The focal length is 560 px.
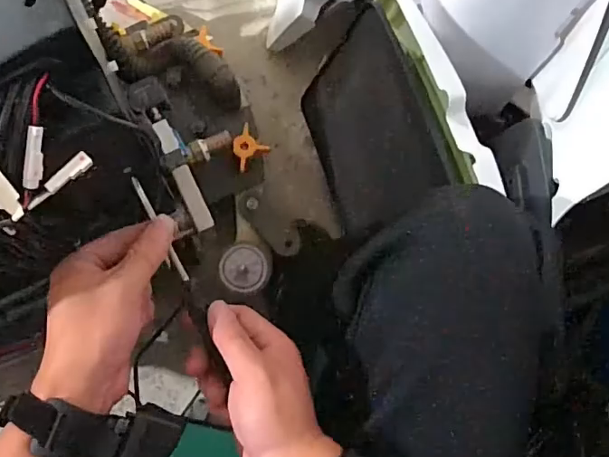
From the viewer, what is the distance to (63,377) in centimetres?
27.9

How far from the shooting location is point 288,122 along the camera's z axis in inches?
33.53

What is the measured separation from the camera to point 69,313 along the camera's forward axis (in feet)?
0.990

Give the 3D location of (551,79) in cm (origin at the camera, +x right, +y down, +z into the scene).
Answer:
(27.3, -15.3, 54.9)

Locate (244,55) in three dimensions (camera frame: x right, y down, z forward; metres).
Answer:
(-0.093, -0.282, 0.883)

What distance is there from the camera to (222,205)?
760 millimetres

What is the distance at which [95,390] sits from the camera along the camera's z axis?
0.946 feet

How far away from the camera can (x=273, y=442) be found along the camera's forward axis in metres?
0.320

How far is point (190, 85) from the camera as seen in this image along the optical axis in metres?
0.738

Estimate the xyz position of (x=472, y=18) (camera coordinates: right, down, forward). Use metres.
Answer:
(0.185, -0.215, 0.546)

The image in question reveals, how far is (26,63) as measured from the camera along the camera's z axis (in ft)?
0.748

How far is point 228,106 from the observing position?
2.467ft
